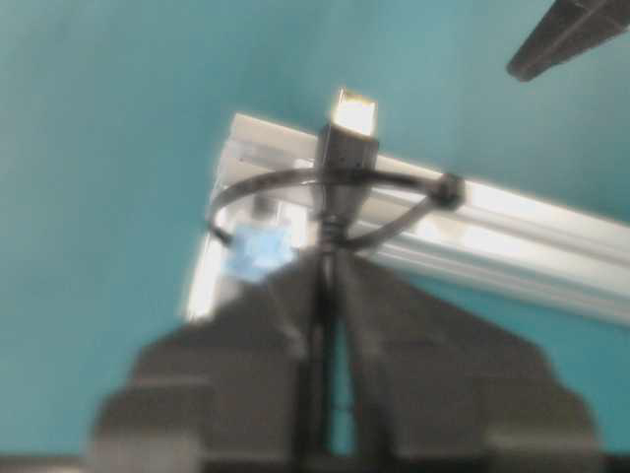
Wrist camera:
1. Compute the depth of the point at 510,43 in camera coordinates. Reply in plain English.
Approximately 30.4 cm.
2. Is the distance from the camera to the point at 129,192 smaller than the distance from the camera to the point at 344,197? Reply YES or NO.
NO.
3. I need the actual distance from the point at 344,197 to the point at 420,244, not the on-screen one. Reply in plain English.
I get 6.0 cm.
